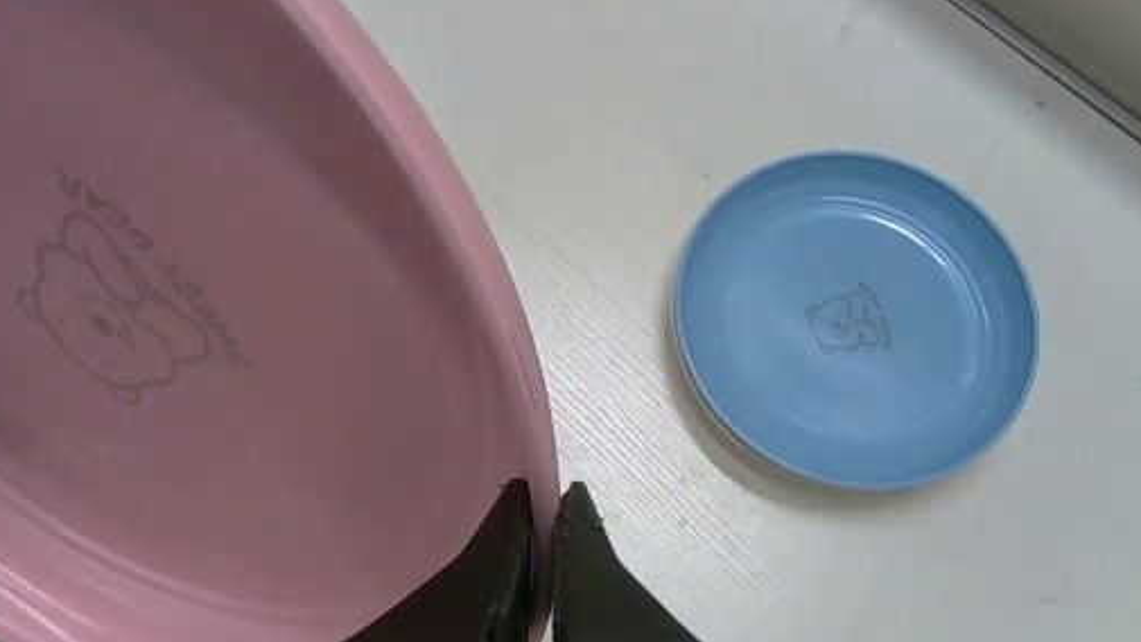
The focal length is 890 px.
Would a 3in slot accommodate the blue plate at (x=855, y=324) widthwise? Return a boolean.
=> False
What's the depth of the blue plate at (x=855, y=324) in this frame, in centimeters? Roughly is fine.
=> 50cm.
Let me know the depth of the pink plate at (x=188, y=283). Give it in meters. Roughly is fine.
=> 0.16m.
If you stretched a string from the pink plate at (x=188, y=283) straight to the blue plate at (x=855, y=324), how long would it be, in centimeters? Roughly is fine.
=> 41cm.
